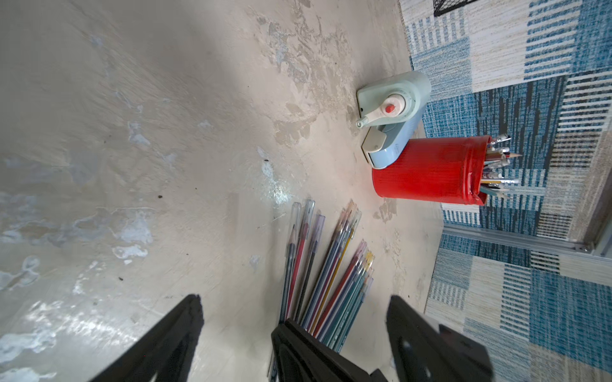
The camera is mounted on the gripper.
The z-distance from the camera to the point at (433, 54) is 49.7 cm.
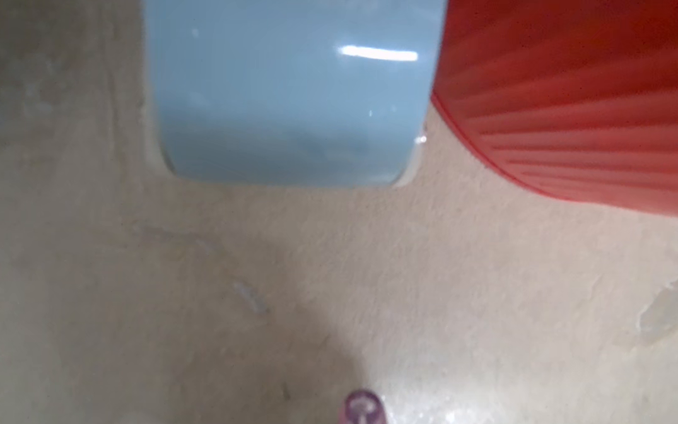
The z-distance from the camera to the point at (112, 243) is 8.9 cm.
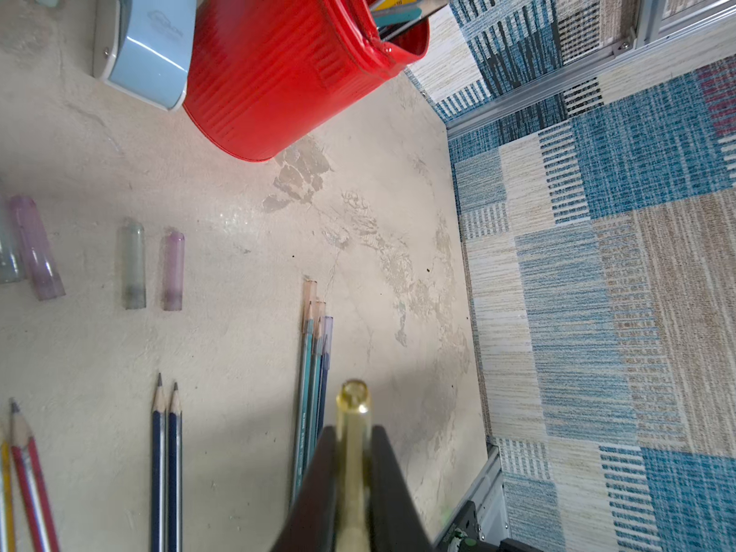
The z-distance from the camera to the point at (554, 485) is 63.2 cm.
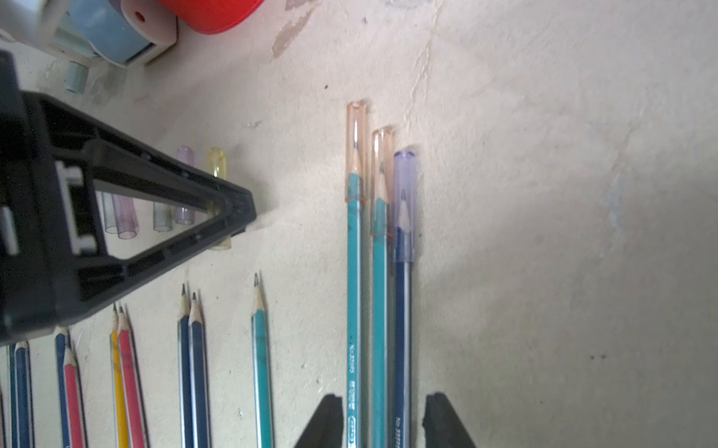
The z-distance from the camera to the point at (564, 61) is 12.8 cm.
